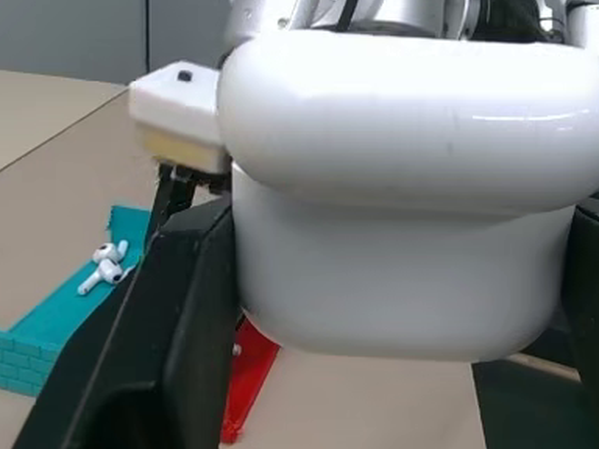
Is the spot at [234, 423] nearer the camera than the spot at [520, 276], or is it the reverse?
spot at [520, 276]
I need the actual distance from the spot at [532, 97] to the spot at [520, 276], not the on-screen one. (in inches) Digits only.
1.1
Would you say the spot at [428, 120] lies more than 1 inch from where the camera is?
Yes.
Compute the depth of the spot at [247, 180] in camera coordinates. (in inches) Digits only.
3.5
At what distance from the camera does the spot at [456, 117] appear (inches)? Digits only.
2.8
